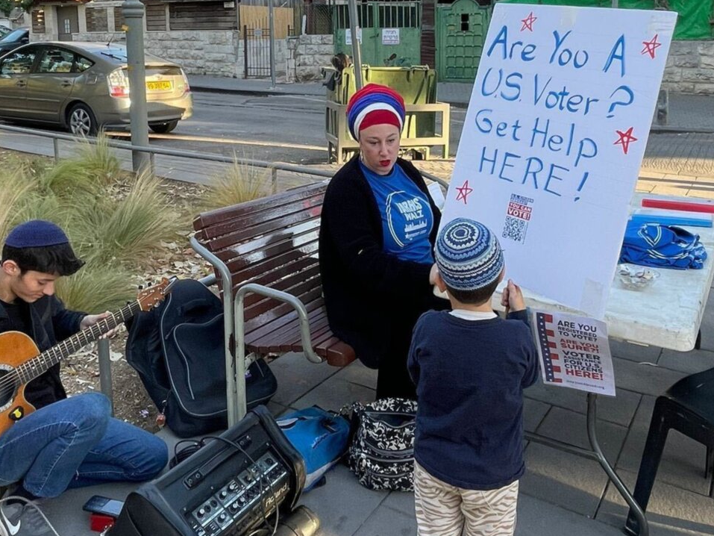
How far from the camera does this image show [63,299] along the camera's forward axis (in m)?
4.41

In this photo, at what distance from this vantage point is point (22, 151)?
9.29 m

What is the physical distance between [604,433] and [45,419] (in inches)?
92.7

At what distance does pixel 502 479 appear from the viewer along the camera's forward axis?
218 centimetres

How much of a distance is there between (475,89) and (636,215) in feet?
4.02

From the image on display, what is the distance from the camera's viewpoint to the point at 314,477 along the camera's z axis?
3.11 m

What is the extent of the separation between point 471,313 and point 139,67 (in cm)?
567

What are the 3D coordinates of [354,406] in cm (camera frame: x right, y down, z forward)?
(-1, 59, 334)

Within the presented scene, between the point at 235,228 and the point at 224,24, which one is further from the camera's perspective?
the point at 224,24

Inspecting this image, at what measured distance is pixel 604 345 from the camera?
2.59 m

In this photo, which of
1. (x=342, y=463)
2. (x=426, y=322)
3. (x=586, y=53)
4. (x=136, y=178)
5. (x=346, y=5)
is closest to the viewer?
(x=426, y=322)

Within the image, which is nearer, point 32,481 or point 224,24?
point 32,481

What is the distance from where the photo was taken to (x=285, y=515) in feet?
9.37

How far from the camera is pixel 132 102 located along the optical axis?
719 centimetres

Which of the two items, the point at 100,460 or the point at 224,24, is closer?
the point at 100,460

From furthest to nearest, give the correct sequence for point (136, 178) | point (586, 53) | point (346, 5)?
point (346, 5) > point (136, 178) > point (586, 53)

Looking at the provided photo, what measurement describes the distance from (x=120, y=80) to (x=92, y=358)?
7.92m

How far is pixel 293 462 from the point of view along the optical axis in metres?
2.77

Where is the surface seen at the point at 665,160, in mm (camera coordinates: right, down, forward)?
(4083, -1429, 10222)

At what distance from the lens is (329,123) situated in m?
10.3

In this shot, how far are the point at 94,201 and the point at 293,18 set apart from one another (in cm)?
2096

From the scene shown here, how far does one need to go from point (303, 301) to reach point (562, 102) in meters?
1.72

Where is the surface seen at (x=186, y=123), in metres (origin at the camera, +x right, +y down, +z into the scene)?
(-3.08, -2.61, 14.14)
